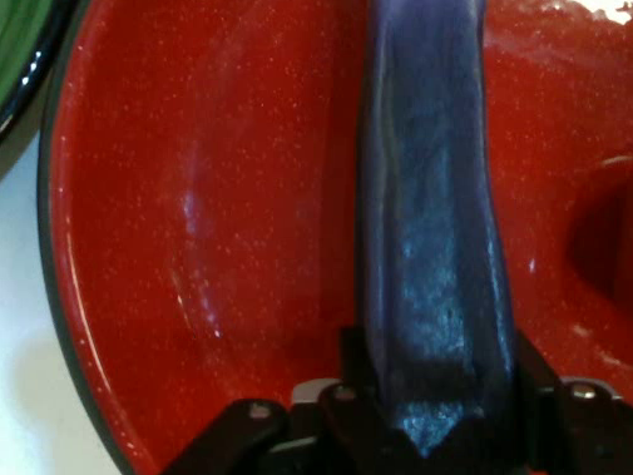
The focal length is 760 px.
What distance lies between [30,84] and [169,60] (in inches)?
1.51

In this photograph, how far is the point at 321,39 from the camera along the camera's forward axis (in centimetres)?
22.6

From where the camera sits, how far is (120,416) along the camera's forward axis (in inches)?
7.23

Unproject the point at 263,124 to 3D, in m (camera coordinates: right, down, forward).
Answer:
(-0.015, -0.033, 0.222)

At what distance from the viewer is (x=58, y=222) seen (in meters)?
0.186

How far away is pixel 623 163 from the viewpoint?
0.231 metres

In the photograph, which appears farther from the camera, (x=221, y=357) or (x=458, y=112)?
(x=221, y=357)

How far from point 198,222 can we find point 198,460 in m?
0.108

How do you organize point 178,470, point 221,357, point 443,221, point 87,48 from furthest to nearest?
point 221,357 > point 87,48 > point 443,221 > point 178,470

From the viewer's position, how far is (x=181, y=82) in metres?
0.214

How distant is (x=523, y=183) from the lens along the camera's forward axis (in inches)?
8.97

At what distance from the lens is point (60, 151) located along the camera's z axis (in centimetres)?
18.8

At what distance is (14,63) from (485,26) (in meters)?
0.135

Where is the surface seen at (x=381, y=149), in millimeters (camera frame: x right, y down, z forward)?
(15, -20, 170)

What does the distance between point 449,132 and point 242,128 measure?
7.3 centimetres

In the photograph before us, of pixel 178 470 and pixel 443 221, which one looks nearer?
pixel 178 470

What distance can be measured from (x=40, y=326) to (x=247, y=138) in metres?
0.080

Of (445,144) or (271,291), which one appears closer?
(445,144)

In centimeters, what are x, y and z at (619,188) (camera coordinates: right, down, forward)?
(9.0, -1.5, 23.0)

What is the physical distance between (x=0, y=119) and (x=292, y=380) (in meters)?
0.104

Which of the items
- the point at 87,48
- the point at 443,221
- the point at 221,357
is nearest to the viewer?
the point at 443,221

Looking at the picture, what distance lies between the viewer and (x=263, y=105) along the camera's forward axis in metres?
0.223

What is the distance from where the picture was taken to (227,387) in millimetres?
213
